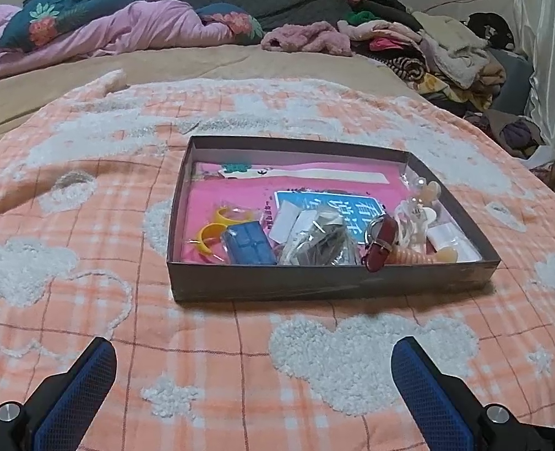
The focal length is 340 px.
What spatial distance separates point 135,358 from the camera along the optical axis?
20.3 centimetres

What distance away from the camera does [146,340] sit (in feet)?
0.708

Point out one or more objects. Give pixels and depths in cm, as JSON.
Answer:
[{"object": "blanket", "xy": [230, 428], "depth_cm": 17.9}, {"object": "dark blue case", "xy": [250, 246], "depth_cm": 26.0}]

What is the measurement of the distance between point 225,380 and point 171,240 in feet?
0.364

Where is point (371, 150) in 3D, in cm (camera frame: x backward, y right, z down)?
(-44.6, 12.9, -10.4)

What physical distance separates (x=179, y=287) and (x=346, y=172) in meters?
0.286

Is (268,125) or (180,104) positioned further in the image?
(180,104)

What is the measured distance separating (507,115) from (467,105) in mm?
257

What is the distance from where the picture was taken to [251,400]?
195 millimetres

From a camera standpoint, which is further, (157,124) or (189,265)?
(157,124)

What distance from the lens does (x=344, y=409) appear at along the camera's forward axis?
0.196 m

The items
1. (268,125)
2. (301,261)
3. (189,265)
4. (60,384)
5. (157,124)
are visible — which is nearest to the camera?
(60,384)

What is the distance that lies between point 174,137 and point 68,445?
46.1cm

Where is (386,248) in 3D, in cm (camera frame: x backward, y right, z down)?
(-25.3, 8.4, 1.7)

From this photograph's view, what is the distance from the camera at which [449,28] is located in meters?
1.564

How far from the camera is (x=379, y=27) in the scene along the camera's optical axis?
1491mm

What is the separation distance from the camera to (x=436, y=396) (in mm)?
77

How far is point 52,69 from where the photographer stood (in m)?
1.060
